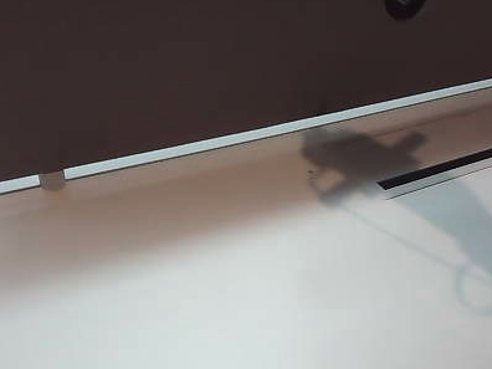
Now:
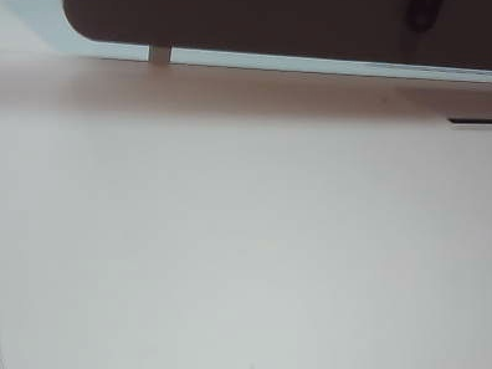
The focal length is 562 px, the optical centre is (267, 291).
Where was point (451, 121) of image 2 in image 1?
[382, 186]
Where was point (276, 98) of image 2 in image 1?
[189, 207]
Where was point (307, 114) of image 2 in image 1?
[225, 224]
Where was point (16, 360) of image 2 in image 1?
out of view
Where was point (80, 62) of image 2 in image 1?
out of view
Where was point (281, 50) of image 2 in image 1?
[188, 139]
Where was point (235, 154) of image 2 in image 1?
[147, 322]
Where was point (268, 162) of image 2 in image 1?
[185, 324]
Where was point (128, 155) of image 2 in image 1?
[24, 366]
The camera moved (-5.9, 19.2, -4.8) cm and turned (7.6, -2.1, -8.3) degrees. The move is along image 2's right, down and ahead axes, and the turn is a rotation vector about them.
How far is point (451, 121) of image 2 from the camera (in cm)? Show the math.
Match in image 1: (382, 186)
Lens distortion: small
With the camera's turn undone = (382, 186) rotated by (-7.6, 2.1, 8.3) degrees = (410, 280)
Parallax in y = 280 - 121 = 159 px
Pixels from centre = 280 - 291 = -11 px
Depth = (focal length · move down - pixels from centre · move ahead) / parallax = (562 · 19.2 - (-11) · (-4.8)) / 159 = (10790.4 - 52.8) / 159 = 10737.6 / 159 = 67.5 cm
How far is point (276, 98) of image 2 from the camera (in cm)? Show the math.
Match in image 1: (189, 207)
Lens distortion: small
With the camera's turn undone = (189, 207) rotated by (-7.6, 2.1, 8.3) degrees = (218, 273)
Parallax in y = 273 - 98 = 175 px
Pixels from centre = 273 - 291 = -18 px
Depth = (focal length · move down - pixels from centre · move ahead) / parallax = (562 · 19.2 - (-18) · (-4.8)) / 175 = (10790.4 - 86.4) / 175 = 10704 / 175 = 61.2 cm
